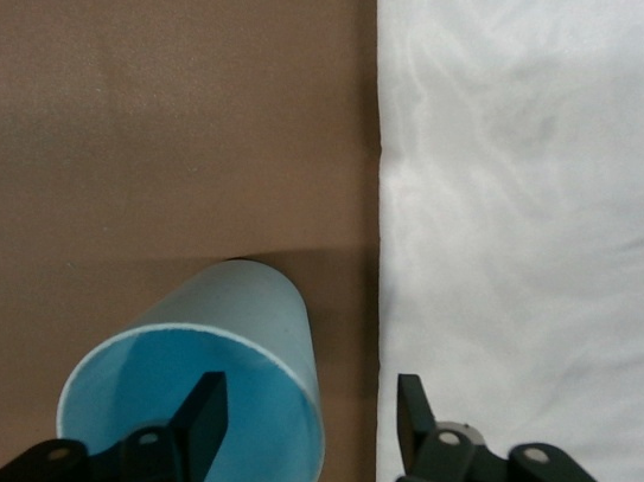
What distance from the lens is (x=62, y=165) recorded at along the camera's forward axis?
0.194 meters

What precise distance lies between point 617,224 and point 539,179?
40 mm

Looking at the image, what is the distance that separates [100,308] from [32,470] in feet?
0.388

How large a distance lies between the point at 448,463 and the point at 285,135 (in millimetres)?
133

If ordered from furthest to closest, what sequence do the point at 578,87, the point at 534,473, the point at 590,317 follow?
the point at 590,317 > the point at 578,87 > the point at 534,473

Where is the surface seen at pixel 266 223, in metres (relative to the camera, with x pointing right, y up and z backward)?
(-0.024, 0.008, -0.198)

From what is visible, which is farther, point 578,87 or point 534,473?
point 578,87

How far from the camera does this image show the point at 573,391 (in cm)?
20.7

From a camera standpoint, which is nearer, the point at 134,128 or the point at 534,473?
the point at 534,473

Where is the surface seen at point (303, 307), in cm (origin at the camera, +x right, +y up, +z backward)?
(-0.8, -2.8, -19.6)

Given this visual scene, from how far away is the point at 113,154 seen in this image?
192 millimetres

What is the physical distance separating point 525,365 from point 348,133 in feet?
0.429

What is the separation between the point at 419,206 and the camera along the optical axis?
0.184 metres

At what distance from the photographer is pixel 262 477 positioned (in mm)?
156

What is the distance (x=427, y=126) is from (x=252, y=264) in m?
0.091

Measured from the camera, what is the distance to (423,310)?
197mm

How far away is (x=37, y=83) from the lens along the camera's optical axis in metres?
0.185

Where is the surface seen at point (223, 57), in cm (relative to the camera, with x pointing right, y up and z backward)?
(-3.8, 7.1, -17.9)

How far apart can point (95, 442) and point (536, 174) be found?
0.184 meters

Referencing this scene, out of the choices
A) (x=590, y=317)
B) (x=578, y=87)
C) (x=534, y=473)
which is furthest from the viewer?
(x=590, y=317)

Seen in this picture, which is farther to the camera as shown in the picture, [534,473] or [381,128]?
[381,128]

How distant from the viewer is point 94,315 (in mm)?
214

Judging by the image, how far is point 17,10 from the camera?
178 millimetres
